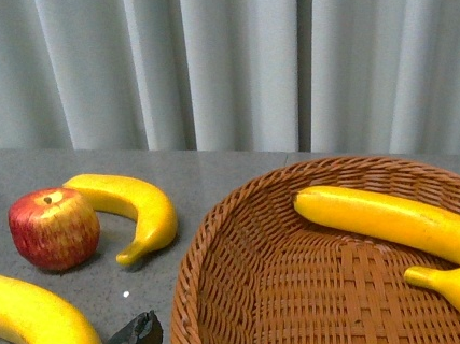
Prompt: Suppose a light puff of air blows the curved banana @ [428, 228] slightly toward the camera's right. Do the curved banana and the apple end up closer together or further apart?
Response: Further apart.

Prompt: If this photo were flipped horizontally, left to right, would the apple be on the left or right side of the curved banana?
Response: Right.

